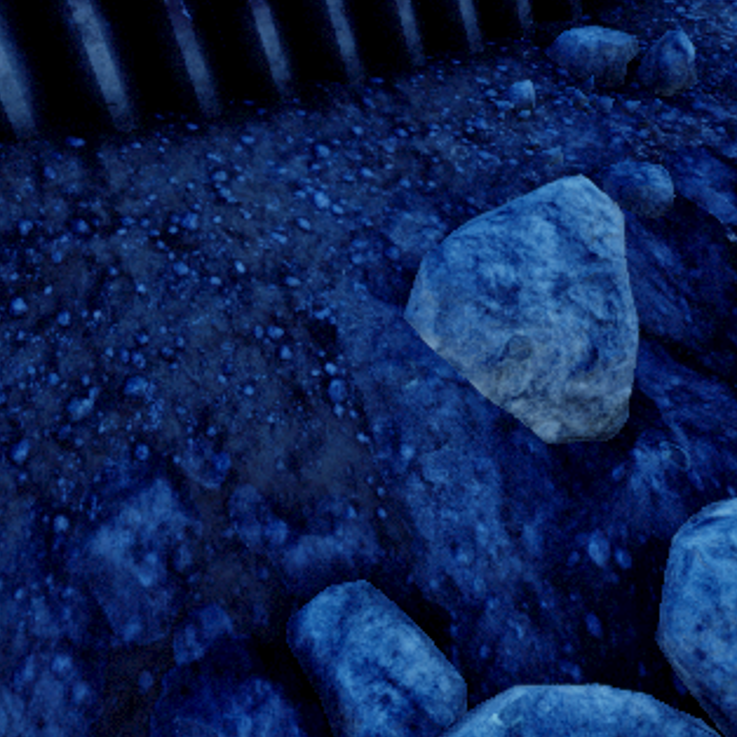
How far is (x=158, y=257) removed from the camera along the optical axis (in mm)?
3942

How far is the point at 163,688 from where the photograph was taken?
3.05 metres

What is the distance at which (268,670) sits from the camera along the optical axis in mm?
3057

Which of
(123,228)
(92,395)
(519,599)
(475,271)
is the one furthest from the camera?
(123,228)

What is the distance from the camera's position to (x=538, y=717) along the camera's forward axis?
2328 millimetres

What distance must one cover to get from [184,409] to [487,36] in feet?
12.1

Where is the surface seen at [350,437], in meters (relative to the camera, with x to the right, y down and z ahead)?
(-0.06, 0.29, 3.45)

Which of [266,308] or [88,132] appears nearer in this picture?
[266,308]

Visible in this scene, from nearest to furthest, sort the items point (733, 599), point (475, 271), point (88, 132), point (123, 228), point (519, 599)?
point (733, 599), point (475, 271), point (519, 599), point (123, 228), point (88, 132)

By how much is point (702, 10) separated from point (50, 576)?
5626 millimetres

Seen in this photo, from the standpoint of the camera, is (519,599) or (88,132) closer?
(519,599)

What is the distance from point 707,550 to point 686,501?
710 mm

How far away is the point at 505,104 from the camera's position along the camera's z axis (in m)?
4.72

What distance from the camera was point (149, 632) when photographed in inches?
124

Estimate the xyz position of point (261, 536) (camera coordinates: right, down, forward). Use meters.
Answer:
(-0.41, 0.66, 3.27)

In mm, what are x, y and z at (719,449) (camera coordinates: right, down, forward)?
(1546, 347, 3200)

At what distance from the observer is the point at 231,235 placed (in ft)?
13.2

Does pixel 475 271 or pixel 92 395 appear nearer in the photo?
pixel 475 271

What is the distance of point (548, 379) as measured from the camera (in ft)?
9.25

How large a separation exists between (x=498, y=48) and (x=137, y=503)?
3990mm

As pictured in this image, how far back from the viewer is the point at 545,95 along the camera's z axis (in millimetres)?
4847

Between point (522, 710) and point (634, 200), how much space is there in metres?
2.80

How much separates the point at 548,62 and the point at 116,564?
13.8 ft
